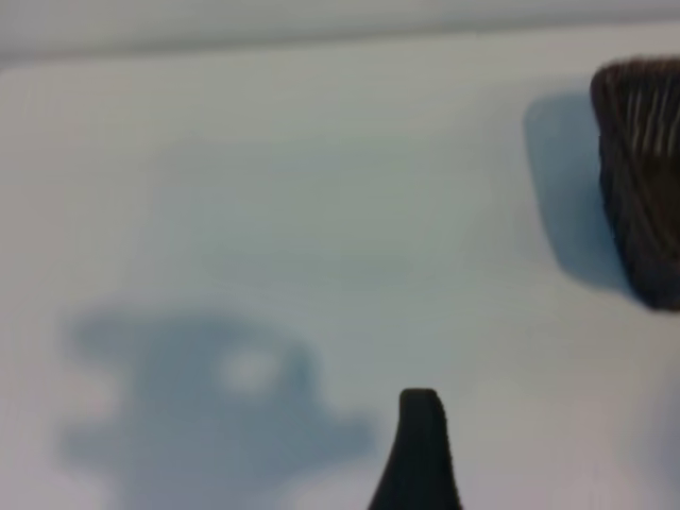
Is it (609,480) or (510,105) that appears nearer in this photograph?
(609,480)

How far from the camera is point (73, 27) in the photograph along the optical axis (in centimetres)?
52.9

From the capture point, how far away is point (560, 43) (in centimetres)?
55.2

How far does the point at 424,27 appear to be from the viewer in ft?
1.892

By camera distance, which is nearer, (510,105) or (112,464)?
(112,464)

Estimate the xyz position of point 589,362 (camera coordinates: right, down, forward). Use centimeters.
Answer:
(16.5, 8.3, 37.6)

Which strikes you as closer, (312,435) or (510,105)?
(312,435)

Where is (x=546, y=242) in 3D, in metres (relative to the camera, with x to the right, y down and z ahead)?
(0.153, 0.001, 0.423)

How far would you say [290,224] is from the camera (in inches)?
16.87

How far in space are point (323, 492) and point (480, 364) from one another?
0.131 m

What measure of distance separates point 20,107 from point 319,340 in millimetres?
353

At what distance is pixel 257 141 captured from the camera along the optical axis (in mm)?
476

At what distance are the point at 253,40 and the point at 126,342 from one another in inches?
13.05

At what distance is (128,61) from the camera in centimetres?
53.4

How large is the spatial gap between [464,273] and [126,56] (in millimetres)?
387

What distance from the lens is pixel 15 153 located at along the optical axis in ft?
1.530

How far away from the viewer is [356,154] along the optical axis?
1.537 feet
